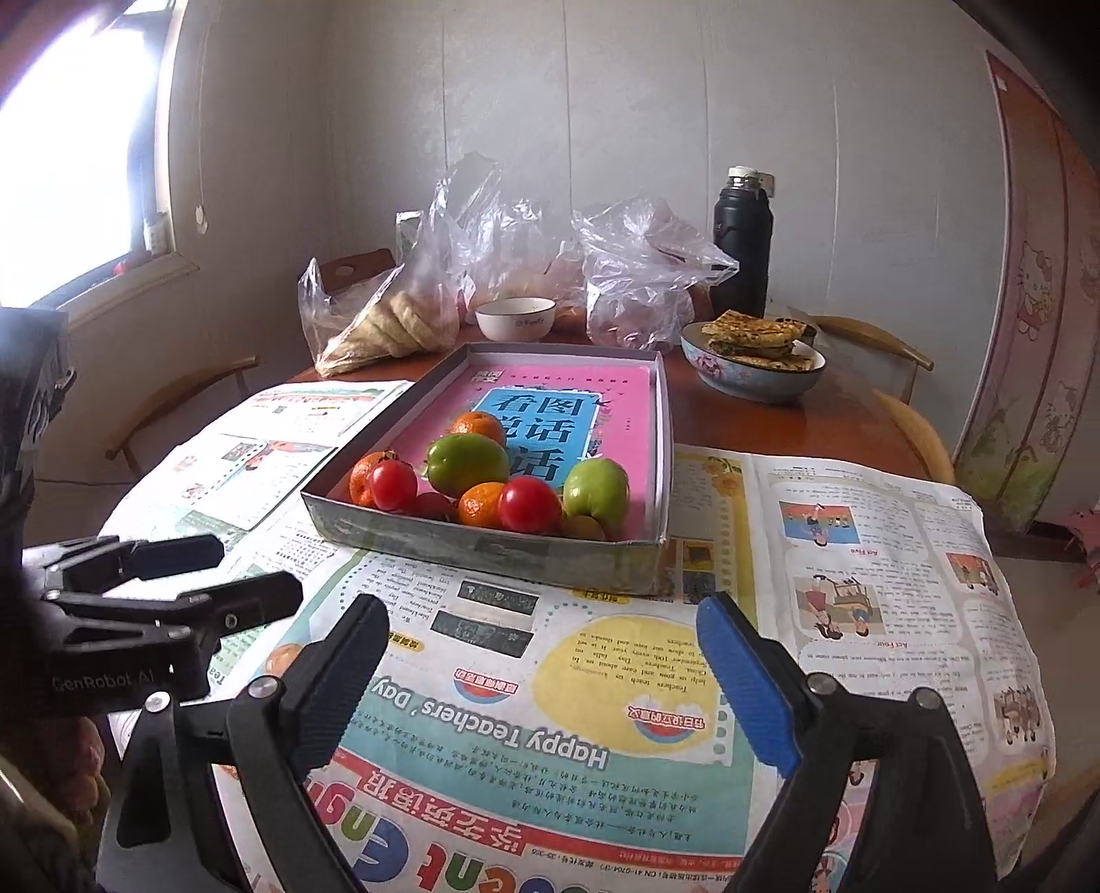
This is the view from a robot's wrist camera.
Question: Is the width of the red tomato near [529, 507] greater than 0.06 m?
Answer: no

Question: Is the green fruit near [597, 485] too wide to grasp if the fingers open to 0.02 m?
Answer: yes

